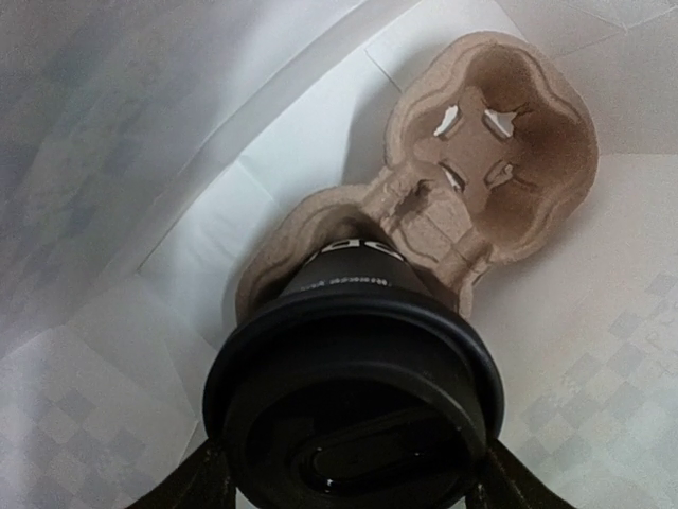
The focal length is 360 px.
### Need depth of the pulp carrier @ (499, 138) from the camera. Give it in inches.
7.3 in.

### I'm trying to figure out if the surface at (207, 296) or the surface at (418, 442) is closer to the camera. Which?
The surface at (418, 442).

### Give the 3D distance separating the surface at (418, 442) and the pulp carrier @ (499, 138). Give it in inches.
6.9 in.

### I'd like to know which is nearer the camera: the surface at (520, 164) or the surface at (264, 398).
The surface at (264, 398).

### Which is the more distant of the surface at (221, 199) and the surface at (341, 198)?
The surface at (221, 199).

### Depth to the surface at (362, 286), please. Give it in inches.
3.3 in.

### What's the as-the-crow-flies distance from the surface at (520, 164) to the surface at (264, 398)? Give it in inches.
7.3 in.

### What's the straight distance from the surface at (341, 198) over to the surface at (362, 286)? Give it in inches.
3.2 in.

